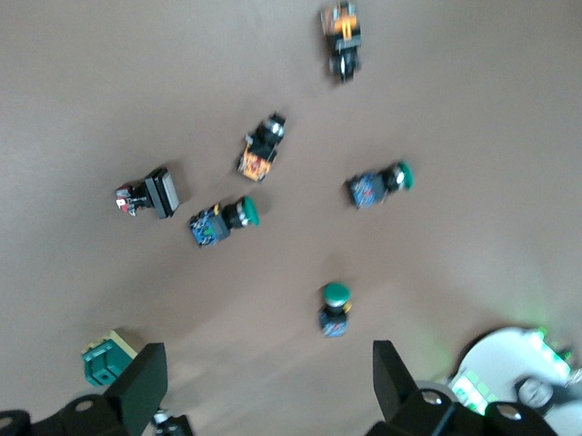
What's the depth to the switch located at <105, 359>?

43.7 cm

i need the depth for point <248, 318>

50.9 cm

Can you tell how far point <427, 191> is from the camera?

48.6 cm

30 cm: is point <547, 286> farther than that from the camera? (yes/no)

yes

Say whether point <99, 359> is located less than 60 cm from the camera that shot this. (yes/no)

yes

